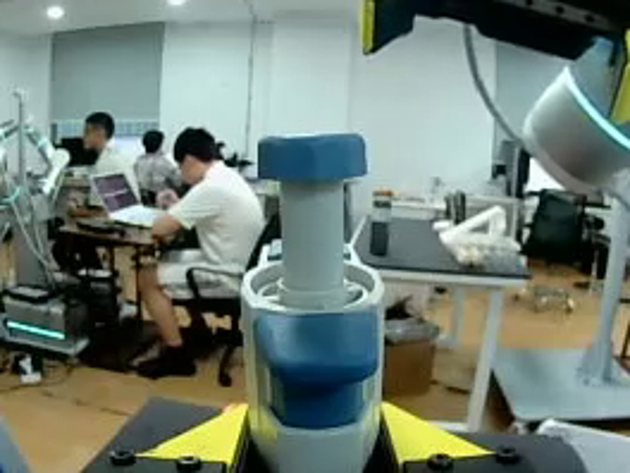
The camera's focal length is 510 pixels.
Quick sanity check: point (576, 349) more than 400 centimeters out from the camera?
no

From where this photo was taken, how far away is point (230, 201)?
238.4 centimeters

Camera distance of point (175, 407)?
76.5 centimeters

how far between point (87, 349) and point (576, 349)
275.3 centimeters

